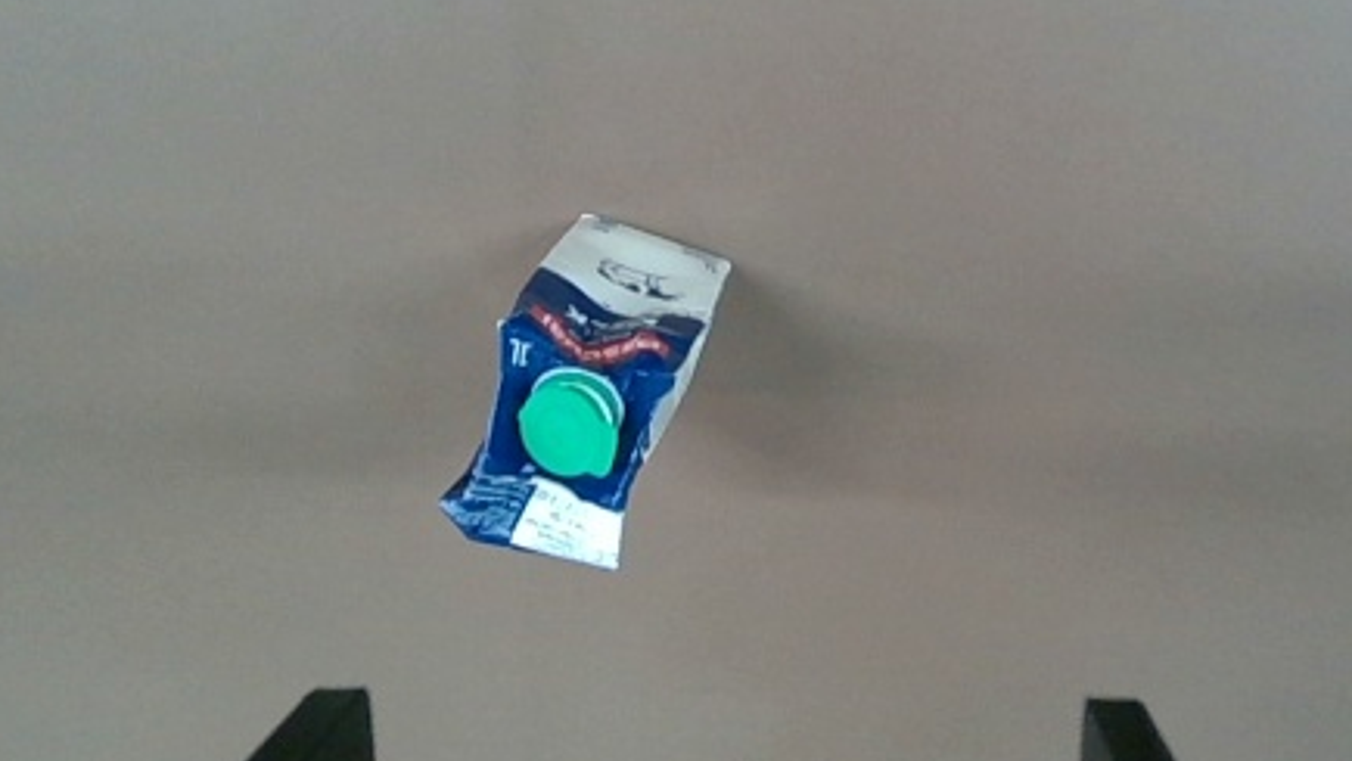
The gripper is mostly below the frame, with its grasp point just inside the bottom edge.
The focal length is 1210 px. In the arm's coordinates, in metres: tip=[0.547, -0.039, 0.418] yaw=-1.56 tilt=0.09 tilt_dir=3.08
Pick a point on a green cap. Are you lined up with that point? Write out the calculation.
Green cap: at (573, 411)
Going straight down, the gripper lands at: (792, 235)
Gap right in the image: about -0.067 m
Gap up in the image: about -0.024 m
Image right, in the arm's axes = (cos(yaw), sin(yaw)) = (cos(-1.56), sin(-1.56)) = (0.011, -1.000)
Image up, in the arm's axes = (-sin(yaw), cos(yaw)) = (1.000, 0.011)
Move = gap right * image right + gap up * image up = -0.067 * (0.011, -1.000) + (-0.024) * (1.000, 0.011) = (-0.025, 0.067) m
Goal = tip + move = (0.547, -0.039) + (-0.025, 0.067) = (0.522, 0.028) m
Distance to move = sqrt((-0.025)^2 + 0.067^2) = 0.072 m
Lined up (within 0.02 m)? 0.072 >= 0.02, so no
